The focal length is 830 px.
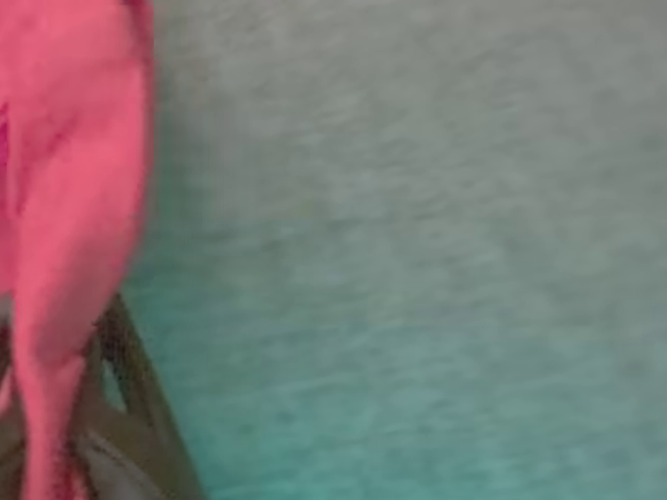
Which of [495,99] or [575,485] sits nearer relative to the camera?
[575,485]

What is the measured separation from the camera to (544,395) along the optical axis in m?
0.108

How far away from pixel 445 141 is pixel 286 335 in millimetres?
36

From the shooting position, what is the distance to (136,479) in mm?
73

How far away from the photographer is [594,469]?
4.12 inches

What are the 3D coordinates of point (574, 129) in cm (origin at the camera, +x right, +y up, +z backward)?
(3.0, 1.6, -12.5)

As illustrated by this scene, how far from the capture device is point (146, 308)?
0.107m

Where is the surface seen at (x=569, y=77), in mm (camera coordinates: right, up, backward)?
(31, 24, -129)

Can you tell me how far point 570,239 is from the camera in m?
0.117

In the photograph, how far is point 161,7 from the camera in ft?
0.429

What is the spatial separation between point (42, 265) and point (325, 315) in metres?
0.038

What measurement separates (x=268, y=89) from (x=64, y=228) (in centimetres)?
4.6

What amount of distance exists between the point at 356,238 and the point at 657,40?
52 millimetres

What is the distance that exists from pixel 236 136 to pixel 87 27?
0.027m

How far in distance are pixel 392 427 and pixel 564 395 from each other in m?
0.020

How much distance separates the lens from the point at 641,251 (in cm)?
11.7

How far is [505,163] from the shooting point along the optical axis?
0.121m

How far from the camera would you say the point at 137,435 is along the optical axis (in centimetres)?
7.8

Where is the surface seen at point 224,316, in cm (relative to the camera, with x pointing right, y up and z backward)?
(-1.4, -0.9, -10.7)
